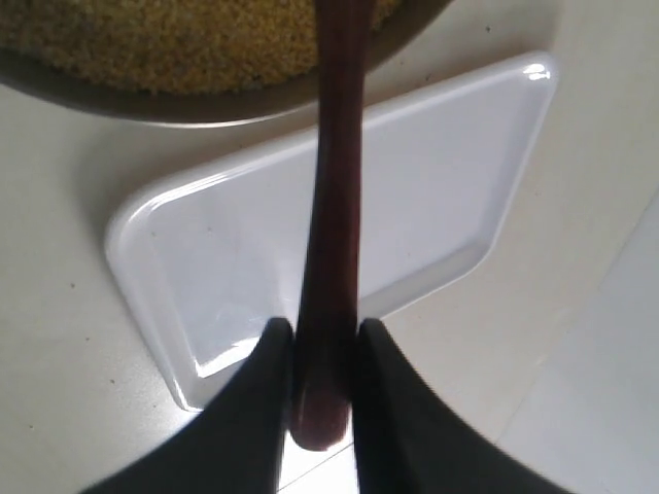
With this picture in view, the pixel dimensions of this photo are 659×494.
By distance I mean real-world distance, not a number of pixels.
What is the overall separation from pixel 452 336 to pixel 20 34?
487 mm

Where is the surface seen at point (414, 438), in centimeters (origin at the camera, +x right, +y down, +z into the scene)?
(1.3, 3.1, 7.3)

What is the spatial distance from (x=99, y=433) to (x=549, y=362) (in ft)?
2.399

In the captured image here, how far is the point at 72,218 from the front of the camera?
201mm

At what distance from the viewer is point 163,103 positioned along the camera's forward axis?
0.391 feet

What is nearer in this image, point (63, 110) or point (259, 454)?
point (259, 454)

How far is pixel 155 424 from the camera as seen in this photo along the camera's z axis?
0.330 meters

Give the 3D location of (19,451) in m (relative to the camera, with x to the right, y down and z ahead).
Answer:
(-0.166, 0.122, 0.275)

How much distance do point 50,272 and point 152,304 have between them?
5.3 centimetres

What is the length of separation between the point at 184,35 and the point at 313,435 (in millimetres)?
93

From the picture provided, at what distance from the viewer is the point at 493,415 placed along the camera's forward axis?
0.901 metres

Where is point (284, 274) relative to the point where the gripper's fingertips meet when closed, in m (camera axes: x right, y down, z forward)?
(-0.024, -0.003, 0.179)

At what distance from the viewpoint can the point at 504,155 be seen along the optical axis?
34.0 centimetres

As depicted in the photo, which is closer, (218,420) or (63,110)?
(218,420)

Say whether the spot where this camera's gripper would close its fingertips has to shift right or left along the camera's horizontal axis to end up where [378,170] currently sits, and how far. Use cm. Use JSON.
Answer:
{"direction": "right", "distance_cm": 2.9}

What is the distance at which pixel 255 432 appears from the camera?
0.073 m

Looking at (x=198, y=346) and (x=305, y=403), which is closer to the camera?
(x=305, y=403)

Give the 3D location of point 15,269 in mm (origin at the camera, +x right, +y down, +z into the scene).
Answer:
(-123, 17, 203)

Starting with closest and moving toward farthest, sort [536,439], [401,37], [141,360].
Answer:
[401,37], [141,360], [536,439]

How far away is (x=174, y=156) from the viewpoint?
0.207 meters

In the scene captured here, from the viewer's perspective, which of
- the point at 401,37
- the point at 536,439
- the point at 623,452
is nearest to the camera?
the point at 401,37

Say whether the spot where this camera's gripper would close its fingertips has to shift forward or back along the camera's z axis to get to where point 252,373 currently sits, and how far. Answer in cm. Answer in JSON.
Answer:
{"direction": "back", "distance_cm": 3.0}

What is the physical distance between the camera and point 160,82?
0.395 ft

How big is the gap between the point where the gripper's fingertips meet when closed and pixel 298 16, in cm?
8.4

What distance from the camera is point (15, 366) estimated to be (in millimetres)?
236

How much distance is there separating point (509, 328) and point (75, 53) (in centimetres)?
59.4

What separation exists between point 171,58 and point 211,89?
0.013m
